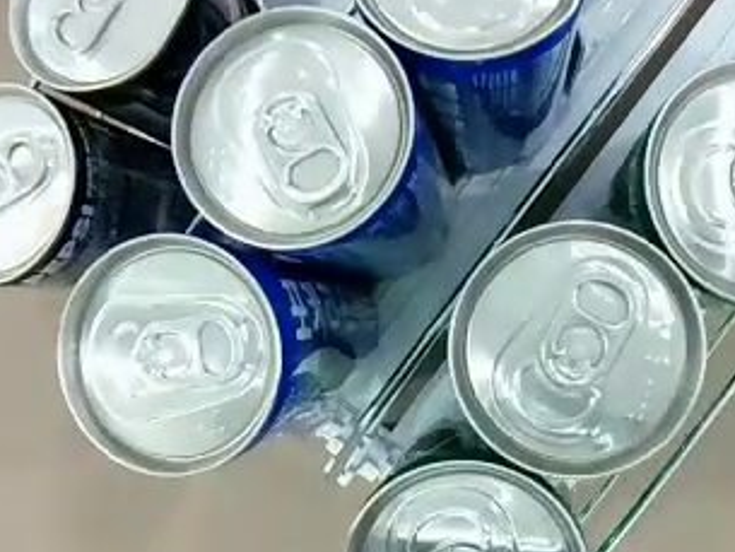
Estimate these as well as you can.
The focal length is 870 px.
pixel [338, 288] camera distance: 25.5 cm.
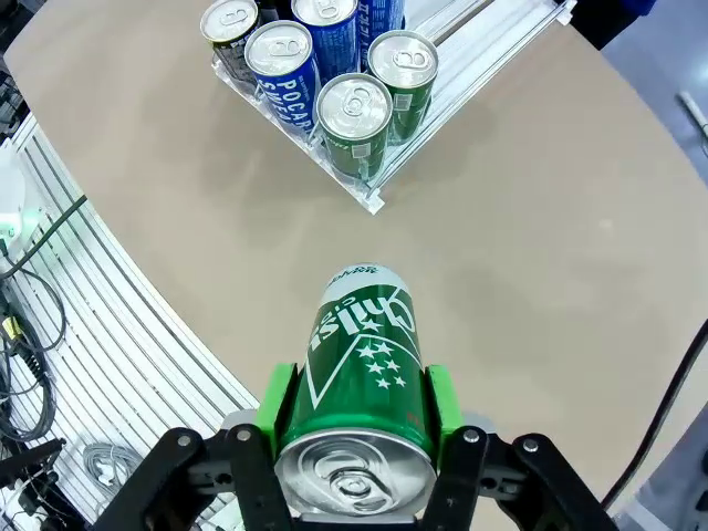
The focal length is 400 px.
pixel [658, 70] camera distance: 125.3 cm.
